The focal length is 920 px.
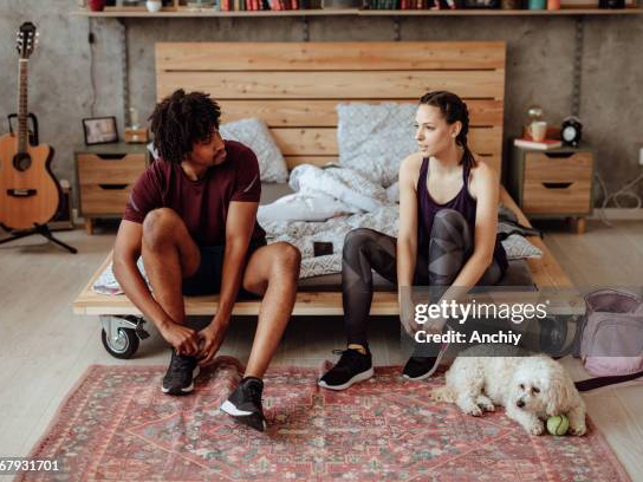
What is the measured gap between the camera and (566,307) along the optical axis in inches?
120

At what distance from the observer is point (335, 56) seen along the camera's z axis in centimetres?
463

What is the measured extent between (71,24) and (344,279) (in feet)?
8.32

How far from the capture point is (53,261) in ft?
13.7

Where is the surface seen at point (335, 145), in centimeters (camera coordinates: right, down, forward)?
(7, -49, 473)

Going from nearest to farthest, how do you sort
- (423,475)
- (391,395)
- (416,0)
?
(423,475), (391,395), (416,0)

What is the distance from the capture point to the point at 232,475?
232cm

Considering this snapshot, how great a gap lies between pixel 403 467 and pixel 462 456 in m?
0.17

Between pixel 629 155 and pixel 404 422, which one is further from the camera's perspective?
pixel 629 155

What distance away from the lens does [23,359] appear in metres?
3.08

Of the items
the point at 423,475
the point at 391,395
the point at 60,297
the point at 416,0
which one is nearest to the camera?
the point at 423,475

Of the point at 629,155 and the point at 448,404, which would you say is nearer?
the point at 448,404

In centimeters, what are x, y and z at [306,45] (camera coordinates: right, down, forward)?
(-7, -98, 463)

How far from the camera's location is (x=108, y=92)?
15.7 feet

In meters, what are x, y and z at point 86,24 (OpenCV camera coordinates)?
(-1.19, -1.10, 4.71)

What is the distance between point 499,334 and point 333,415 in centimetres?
65

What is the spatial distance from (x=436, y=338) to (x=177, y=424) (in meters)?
0.84

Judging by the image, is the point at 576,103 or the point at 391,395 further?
the point at 576,103

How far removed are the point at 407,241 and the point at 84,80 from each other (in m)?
2.54

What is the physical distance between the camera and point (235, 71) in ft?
15.3

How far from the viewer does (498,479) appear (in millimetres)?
2292

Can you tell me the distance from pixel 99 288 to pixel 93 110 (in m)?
1.95

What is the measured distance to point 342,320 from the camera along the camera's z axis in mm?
3427
